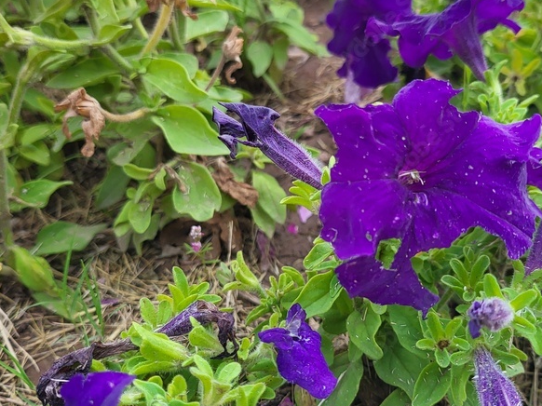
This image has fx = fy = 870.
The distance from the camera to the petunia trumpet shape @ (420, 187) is 27 centimeters.
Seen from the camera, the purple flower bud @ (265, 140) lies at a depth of 28 centimeters.
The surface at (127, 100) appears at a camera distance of 36 centimeters.
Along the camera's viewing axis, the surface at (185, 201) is 34 centimeters out.
